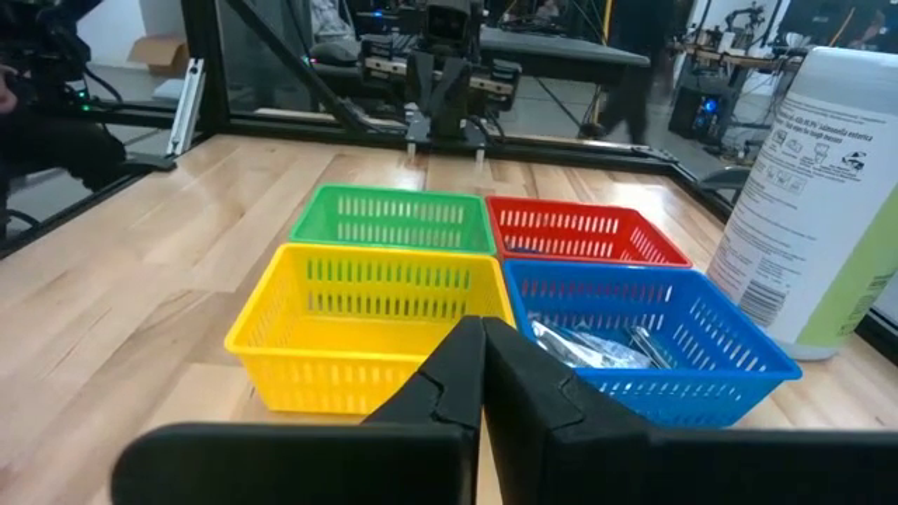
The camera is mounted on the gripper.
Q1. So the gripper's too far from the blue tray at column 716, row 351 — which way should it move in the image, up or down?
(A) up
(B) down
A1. (B) down

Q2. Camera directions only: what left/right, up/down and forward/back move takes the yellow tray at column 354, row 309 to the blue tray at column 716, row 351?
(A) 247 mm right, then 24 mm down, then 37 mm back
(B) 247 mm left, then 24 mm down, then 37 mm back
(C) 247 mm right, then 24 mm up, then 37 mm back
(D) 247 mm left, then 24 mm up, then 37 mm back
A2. (A) 247 mm right, then 24 mm down, then 37 mm back

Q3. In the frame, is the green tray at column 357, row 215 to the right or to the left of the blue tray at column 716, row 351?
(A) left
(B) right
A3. (A) left

